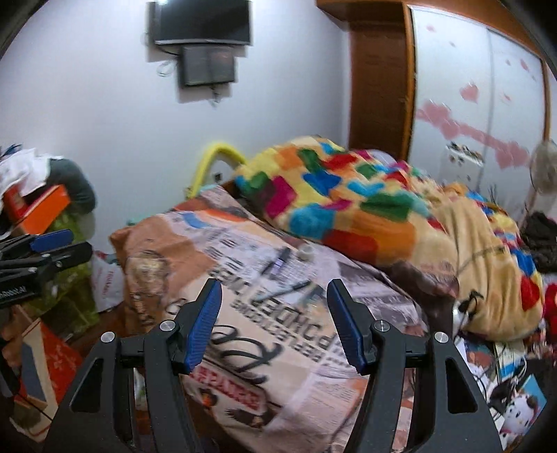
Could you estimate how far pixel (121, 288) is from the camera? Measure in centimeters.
92.7 cm.
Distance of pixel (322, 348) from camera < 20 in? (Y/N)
Y.
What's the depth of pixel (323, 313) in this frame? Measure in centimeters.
39.2 cm.
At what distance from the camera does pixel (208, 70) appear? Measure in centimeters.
103.0 cm.
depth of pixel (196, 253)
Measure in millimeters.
560 mm.
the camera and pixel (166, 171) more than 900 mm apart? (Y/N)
Y.
